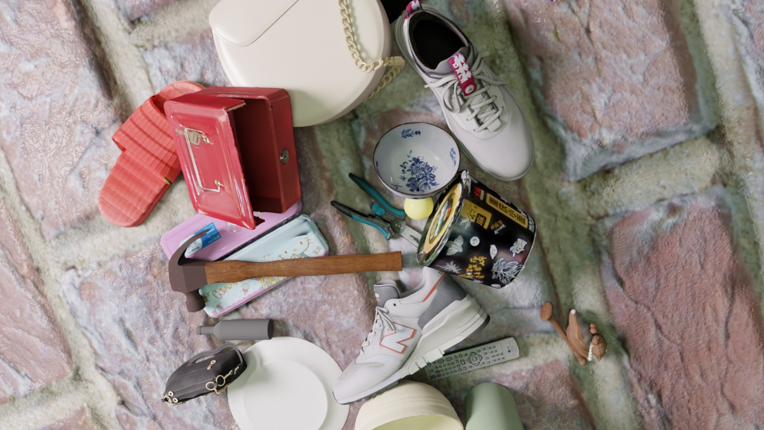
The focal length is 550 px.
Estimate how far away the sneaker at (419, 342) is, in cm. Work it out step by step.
Edge pixels: (334, 398), (483, 308)
Physical size across the view: about 24.0 cm
Apparent size = sqrt((483 - 334)^2 + (398 - 308)^2) = 174 px
Distance from the camera = focal length * physical size / apparent size = 550 * 24.0 / 174 = 75.9 cm
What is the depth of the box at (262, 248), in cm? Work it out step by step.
Edge pixels: (199, 293), (314, 222)
Physical size across the view: about 19.5 cm
Apparent size = sqrt((314 - 199)^2 + (293 - 222)^2) = 135 px
Distance from the camera = focal length * physical size / apparent size = 550 * 19.5 / 135 = 79.4 cm
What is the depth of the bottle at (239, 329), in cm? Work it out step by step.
Edge pixels: (196, 330), (274, 330)
Physical size across the view: about 11.5 cm
Apparent size = 274 - 196 = 78 px
Distance from the camera = focal length * physical size / apparent size = 550 * 11.5 / 78 = 81.1 cm
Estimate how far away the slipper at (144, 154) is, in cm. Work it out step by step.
Edge pixels: (167, 85), (128, 227)
Physical size across the view: about 20.6 cm
Apparent size = sqrt((167 - 128)^2 + (227 - 85)^2) = 147 px
Distance from the camera = focal length * physical size / apparent size = 550 * 20.6 / 147 = 77.1 cm
